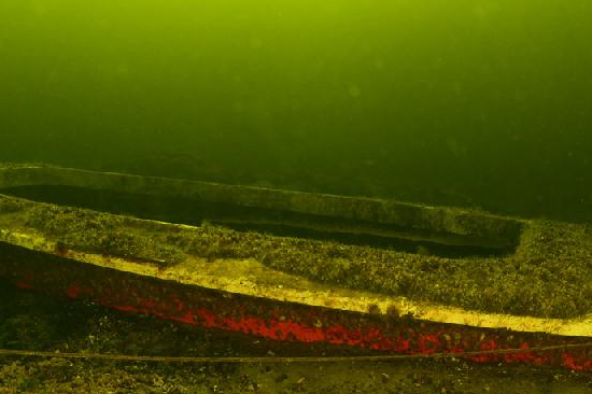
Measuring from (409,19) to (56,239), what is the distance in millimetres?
20863

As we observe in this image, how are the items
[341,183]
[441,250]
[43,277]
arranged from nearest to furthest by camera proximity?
[43,277]
[441,250]
[341,183]

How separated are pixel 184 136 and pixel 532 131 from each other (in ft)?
31.9

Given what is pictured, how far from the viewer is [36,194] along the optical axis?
1257 centimetres

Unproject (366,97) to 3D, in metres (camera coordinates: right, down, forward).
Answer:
(2.13, -3.08, 23.09)

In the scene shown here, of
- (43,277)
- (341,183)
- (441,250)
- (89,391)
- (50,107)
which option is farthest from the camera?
(50,107)

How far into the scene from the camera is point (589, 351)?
6877 millimetres

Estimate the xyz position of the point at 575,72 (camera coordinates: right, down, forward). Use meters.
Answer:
(8.45, -3.76, 23.42)

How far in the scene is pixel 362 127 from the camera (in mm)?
21584

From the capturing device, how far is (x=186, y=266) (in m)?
7.40

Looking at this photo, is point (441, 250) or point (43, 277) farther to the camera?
point (441, 250)

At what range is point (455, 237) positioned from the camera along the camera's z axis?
10.4m

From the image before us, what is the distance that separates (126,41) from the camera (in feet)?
83.6

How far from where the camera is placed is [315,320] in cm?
715

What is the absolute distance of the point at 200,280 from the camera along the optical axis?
721 cm

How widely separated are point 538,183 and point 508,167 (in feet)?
3.83

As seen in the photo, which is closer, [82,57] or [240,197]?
[240,197]

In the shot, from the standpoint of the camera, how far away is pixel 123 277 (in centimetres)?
776

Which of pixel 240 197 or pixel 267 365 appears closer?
pixel 267 365

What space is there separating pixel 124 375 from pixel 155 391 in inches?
18.0

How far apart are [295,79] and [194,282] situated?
694 inches

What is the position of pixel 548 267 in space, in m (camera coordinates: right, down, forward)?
(2.58, 0.74, 7.76)

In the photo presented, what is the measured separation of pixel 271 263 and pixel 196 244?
0.96 metres
